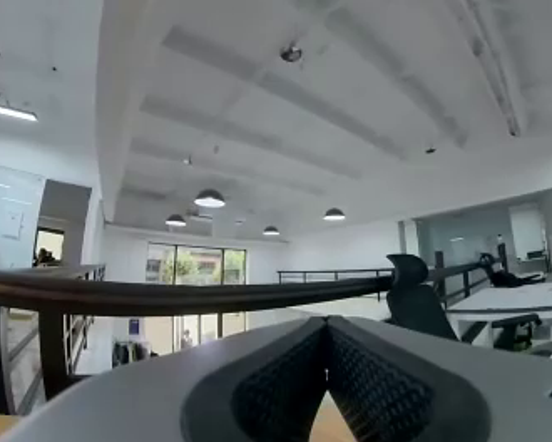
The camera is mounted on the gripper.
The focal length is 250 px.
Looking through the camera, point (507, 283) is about 190 cm away.
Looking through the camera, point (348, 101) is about 383 cm away.
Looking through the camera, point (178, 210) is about 829 cm away.
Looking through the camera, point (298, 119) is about 447 cm away.
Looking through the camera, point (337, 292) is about 102 cm away.
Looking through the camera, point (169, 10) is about 234 cm away.
